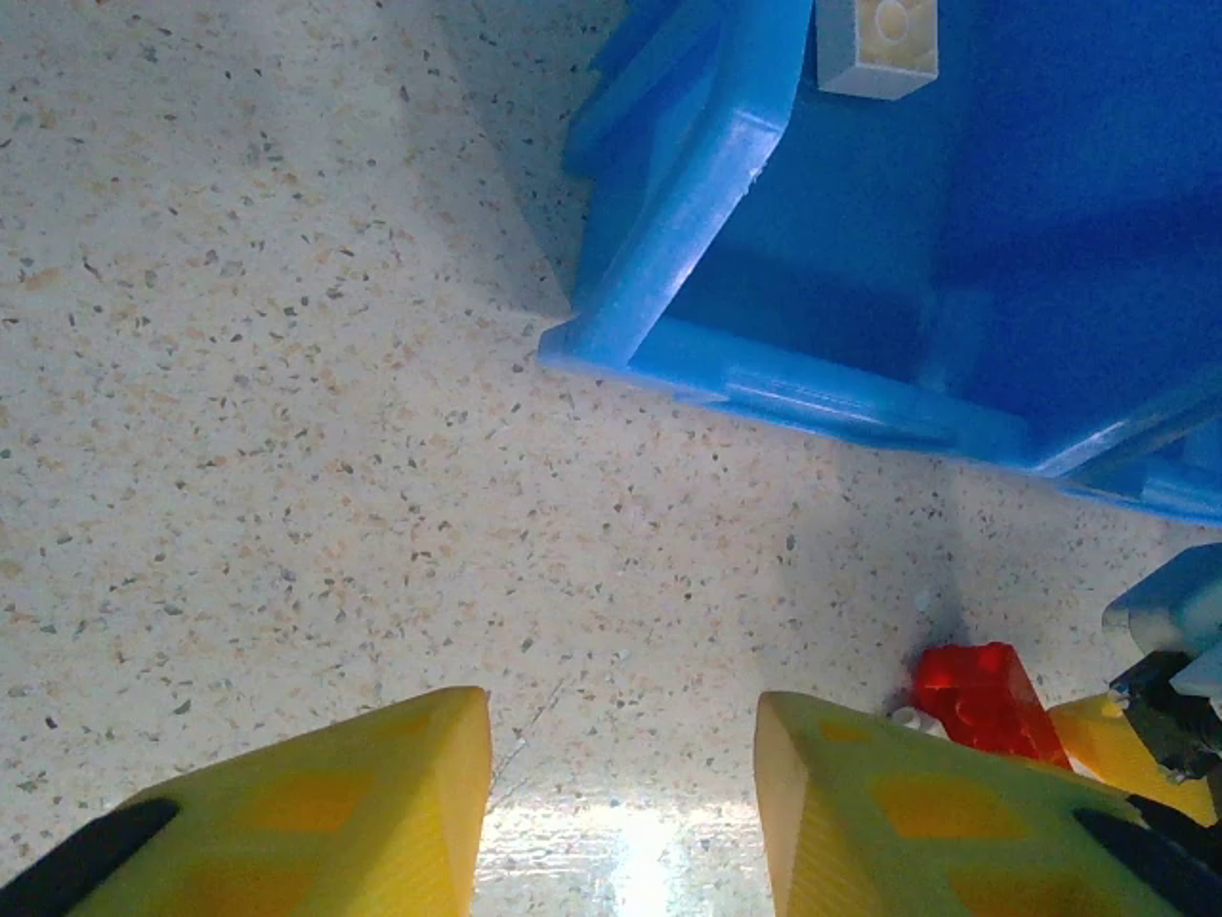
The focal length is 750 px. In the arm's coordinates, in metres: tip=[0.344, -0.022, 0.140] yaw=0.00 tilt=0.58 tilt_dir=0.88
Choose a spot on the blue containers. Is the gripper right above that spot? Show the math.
Blue containers: pixel (726, 287)
Going straight down, the gripper lands at: (450, 563)
Gap right in the picture ≈ 0.086 m
Gap up in the picture ≈ 0.083 m
Picture right, in the arm's axes = (cos(yaw), sin(yaw)) = (cos(0.00), sin(0.00)) = (1.000, 0.000)
Picture up, in the arm's axes = (-sin(yaw), cos(yaw)) = (0.000, 1.000)
Move = gap right × picture right + gap up × picture up = 0.086 × (1.000, 0.000) + 0.083 × (0.000, 1.000) = (0.086, 0.083) m
Target = tip + move = (0.344, -0.022) + (0.086, 0.083) = (0.430, 0.061) m
Distance to move = √(0.086² + 0.083²) = 0.120 m
Lined up (within 0.02 m)? 0.120 ≥ 0.02, so no
